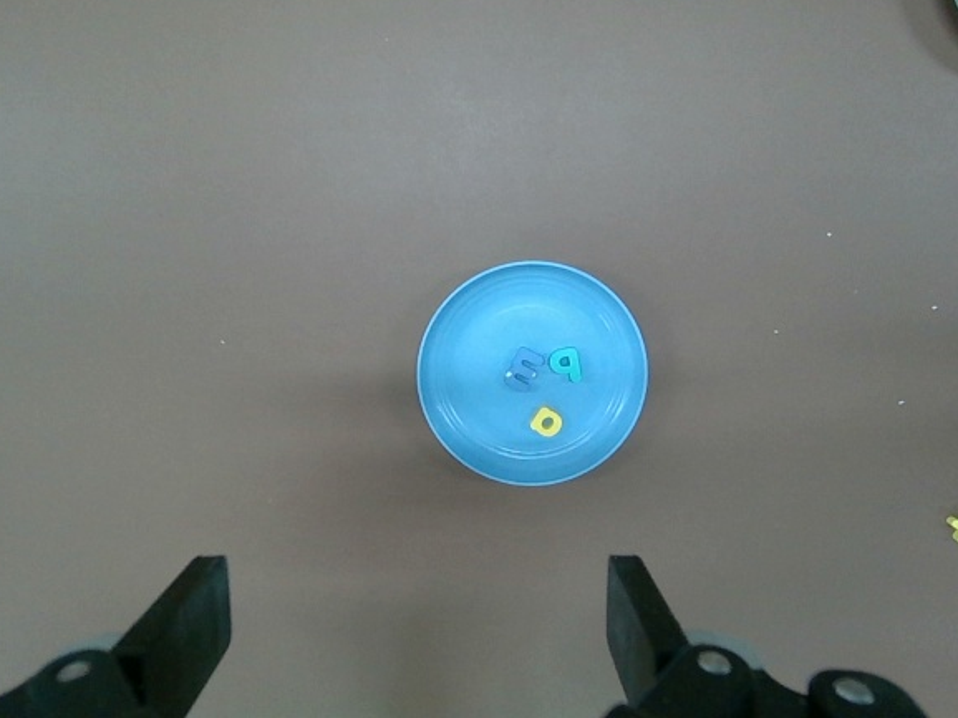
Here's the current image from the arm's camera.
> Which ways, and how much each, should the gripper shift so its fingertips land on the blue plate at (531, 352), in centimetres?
You'd move 7.1 centimeters right, 0.5 centimeters up and 40.4 centimeters forward.
